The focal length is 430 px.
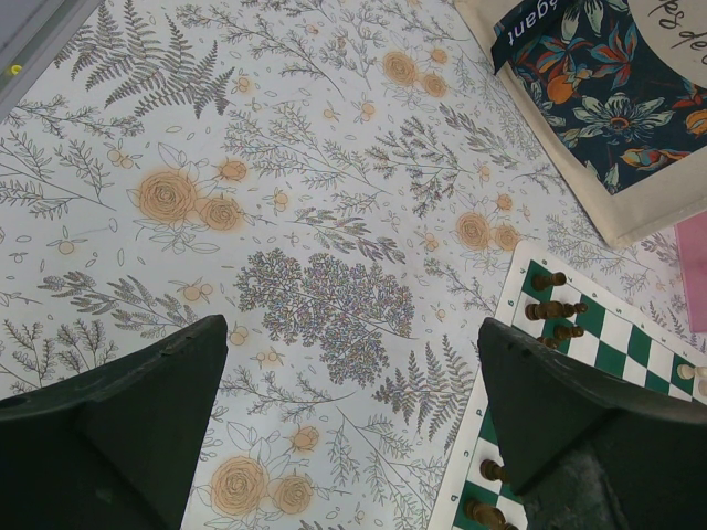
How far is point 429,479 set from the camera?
1.167 ft

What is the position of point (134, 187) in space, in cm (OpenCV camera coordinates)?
(-16.7, -6.2, 32.3)

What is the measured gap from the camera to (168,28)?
35.9 centimetres

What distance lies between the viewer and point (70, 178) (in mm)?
308

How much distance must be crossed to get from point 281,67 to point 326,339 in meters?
0.25

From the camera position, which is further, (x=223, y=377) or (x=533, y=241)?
(x=533, y=241)

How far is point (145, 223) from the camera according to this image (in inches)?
12.59

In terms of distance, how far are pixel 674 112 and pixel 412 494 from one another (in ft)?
1.32

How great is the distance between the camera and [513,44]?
446mm

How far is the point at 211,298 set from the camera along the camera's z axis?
12.81 inches

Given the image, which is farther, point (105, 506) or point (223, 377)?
point (223, 377)

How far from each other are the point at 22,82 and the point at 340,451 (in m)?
0.36

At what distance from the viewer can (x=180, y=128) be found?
1.131 feet

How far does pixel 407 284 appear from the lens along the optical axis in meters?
0.39

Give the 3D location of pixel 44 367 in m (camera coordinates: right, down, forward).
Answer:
(-0.203, 0.064, 0.279)

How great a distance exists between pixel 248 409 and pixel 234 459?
1.41 inches

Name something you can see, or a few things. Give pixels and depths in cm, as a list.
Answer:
- floral tablecloth (309, 166): 37.9 cm

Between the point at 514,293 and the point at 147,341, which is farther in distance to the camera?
the point at 514,293
